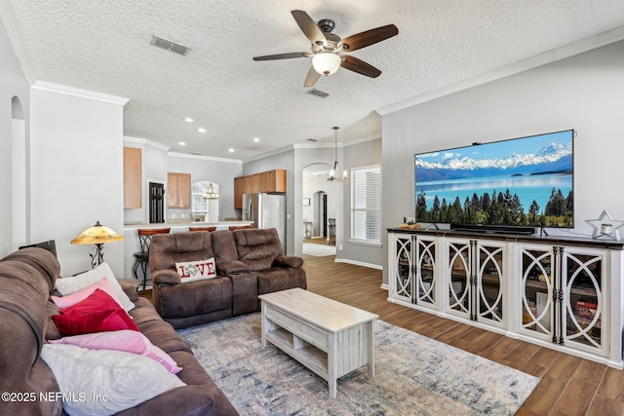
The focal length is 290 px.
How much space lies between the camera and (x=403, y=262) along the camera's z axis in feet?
13.4

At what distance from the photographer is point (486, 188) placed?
11.3ft

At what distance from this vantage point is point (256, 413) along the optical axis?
1.92m

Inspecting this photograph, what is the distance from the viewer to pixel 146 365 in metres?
1.14

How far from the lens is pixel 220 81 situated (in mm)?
3658

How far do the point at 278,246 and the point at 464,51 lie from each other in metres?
3.45

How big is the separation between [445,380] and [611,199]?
2.34 metres

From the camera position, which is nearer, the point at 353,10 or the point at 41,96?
the point at 353,10

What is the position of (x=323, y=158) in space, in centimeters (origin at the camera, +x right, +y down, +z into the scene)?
(29, -128, 749)

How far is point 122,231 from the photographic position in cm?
418

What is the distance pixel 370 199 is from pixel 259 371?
487cm

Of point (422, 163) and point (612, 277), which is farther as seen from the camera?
point (422, 163)

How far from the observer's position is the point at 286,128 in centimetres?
584

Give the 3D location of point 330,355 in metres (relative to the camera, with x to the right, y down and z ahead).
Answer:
(0.13, 1.06, 2.09)

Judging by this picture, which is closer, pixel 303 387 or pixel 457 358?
pixel 303 387

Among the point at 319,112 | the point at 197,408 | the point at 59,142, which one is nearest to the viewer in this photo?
the point at 197,408

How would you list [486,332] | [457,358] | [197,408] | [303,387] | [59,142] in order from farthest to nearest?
[59,142]
[486,332]
[457,358]
[303,387]
[197,408]

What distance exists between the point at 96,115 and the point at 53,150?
2.28 ft

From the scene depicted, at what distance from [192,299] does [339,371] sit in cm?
191

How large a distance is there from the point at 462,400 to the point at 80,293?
9.13 feet

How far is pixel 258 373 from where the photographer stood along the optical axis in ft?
7.80

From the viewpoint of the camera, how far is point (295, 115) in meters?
5.05

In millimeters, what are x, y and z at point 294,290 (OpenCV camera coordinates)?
(-183, 888, 3111)
